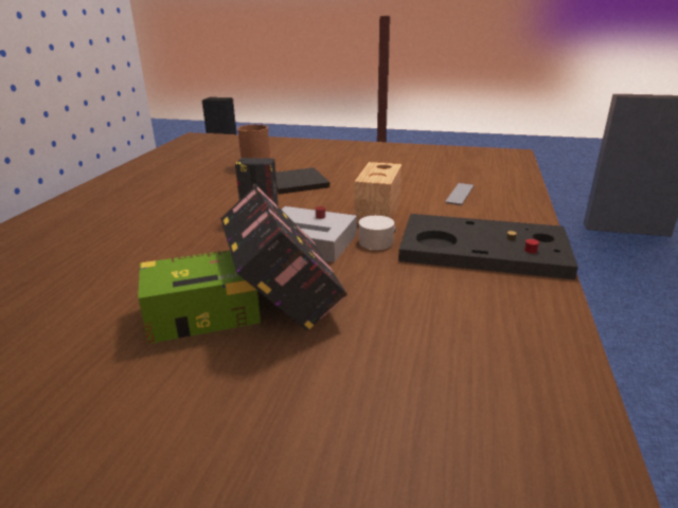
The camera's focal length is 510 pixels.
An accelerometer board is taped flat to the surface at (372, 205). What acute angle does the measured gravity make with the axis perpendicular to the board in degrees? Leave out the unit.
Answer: 90
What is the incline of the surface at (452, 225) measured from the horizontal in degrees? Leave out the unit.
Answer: 0
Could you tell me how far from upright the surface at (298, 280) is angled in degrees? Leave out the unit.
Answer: 0
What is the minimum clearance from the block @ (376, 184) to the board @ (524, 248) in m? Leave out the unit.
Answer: 0.024
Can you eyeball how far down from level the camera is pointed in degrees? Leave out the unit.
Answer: 27
